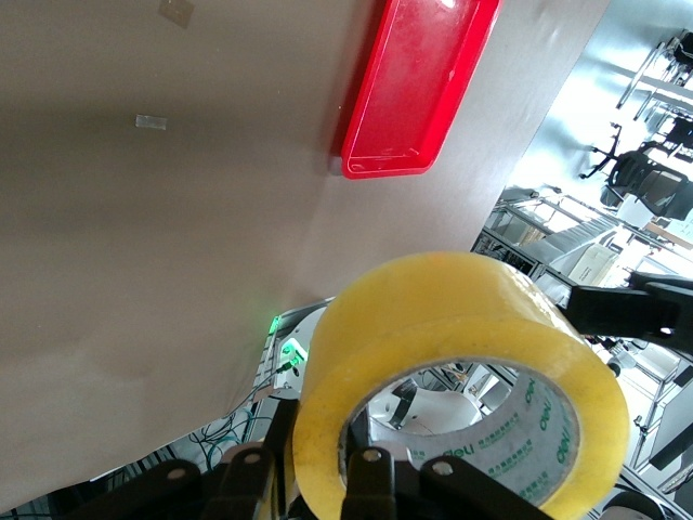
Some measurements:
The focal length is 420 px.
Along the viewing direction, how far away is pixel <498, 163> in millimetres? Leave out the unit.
1164
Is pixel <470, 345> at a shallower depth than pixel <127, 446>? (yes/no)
Yes
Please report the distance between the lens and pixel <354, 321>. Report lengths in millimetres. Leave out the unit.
133
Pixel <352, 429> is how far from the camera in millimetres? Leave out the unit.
134
